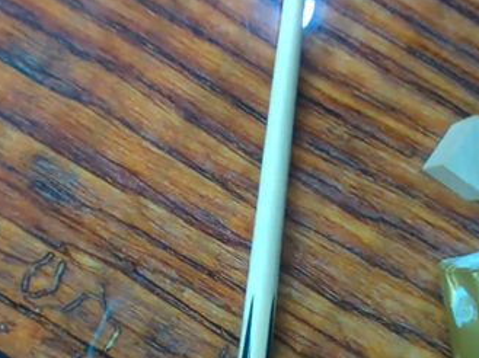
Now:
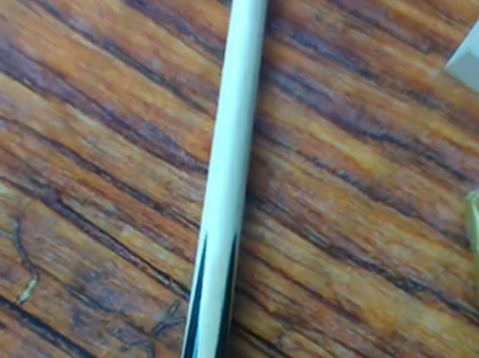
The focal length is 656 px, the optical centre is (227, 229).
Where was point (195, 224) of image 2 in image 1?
[240, 287]
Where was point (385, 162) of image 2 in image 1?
[380, 237]
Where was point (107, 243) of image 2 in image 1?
[172, 303]
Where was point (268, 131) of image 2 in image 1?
[293, 215]
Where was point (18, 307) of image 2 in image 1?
[105, 354]
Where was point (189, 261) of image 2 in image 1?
[236, 314]
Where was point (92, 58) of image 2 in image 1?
[159, 161]
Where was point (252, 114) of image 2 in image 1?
[283, 204]
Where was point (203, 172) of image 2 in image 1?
[245, 247]
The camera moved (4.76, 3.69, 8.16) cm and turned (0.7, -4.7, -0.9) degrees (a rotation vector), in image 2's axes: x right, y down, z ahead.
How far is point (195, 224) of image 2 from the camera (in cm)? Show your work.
Same point in image 1: (240, 287)
Lens distortion: small
Corrected for the turn = (240, 287) rotated by (-0.7, 4.7, 0.9) degrees = (293, 296)
Disparity in x = 293 - 195 = 98 px
Pixels from centre = 293 - 227 = 66 px
Depth = (focal length * move right - pixels from centre * move ahead) / disparity = (656 * 4.76 - 66 * 8.16) / 98 = (3122.56 - 538.56) / 98 = 2584 / 98 = 26.4 cm
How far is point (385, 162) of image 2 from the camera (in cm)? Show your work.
Same point in image 1: (380, 237)
Lens distortion: small
Corrected for the turn = (380, 237) rotated by (-0.7, 4.7, 0.9) degrees = (438, 248)
Disparity in y = 248 - 162 = 86 px
Pixels from centre = 248 - 229 = 19 px
Depth = (focal length * move down - pixels from centre * move ahead) / disparity = (656 * 3.69 - 19 * 8.16) / 86 = (2420.64 - 155.04) / 86 = 2265.6 / 86 = 26.3 cm
